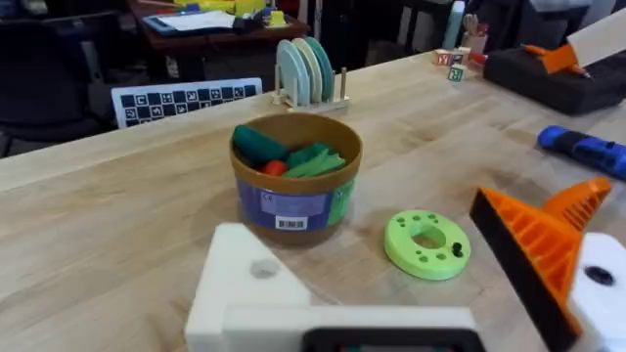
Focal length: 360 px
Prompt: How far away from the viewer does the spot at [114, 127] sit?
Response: 154.1 cm.

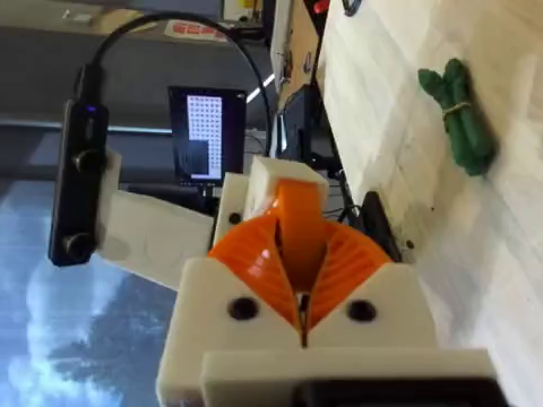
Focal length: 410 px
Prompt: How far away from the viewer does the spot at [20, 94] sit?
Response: 325.8 cm.

